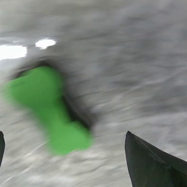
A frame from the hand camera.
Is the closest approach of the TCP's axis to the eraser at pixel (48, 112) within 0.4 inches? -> No
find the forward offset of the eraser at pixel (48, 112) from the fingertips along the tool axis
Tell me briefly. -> The eraser at pixel (48, 112): 0.3 inches.
